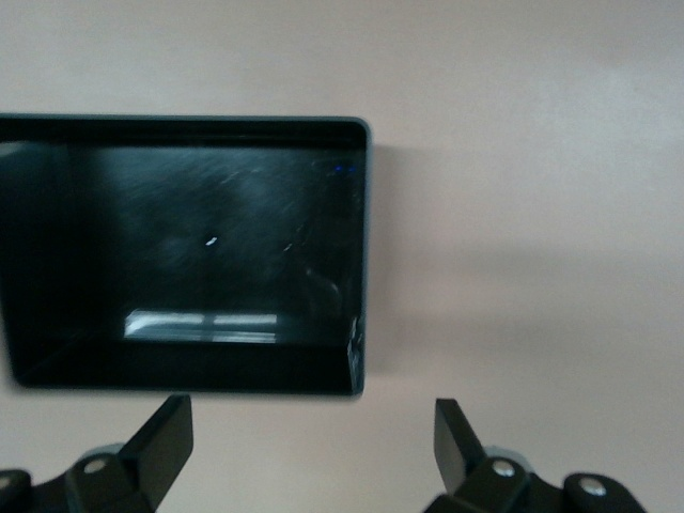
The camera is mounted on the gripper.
Q1. Estimate the distance from the camera to the box near x=214, y=262. Give it in inches. No need to be exact.
A1. 17 inches

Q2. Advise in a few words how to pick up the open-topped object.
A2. Grip one rim wall, lift level.

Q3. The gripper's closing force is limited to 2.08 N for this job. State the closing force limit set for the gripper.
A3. The gripper's closing force is limited to 2.08 N.

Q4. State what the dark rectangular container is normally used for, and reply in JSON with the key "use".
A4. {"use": "holding or storing items"}

Q5. Give me the range from the camera to point x=504, y=202. Give it in inches. No need to be exact.
A5. 17 inches

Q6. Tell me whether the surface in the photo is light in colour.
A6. Yes, the surface is a light, pale colour.

